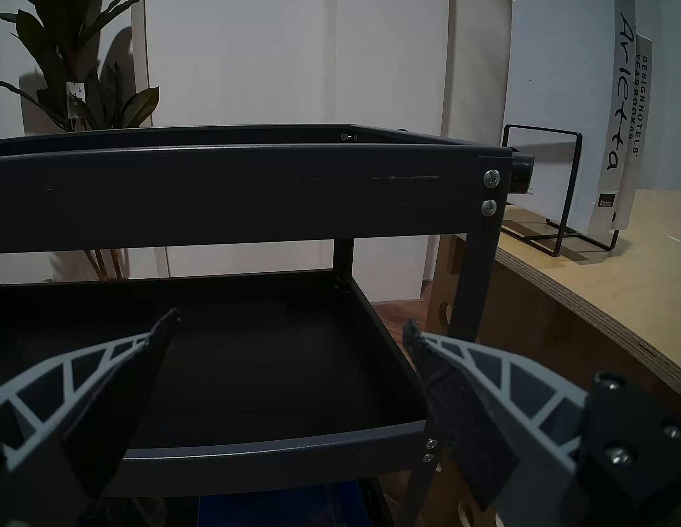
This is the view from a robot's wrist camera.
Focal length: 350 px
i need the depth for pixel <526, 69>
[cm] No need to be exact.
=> About 40 cm.
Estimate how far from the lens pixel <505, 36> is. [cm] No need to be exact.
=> That's 161 cm.
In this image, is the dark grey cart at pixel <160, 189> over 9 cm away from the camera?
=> yes
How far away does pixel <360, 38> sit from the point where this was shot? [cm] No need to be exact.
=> 130 cm, roughly.
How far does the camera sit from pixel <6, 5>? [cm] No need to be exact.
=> It's about 96 cm away.
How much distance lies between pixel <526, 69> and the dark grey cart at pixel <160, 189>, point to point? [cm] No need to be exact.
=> ~45 cm
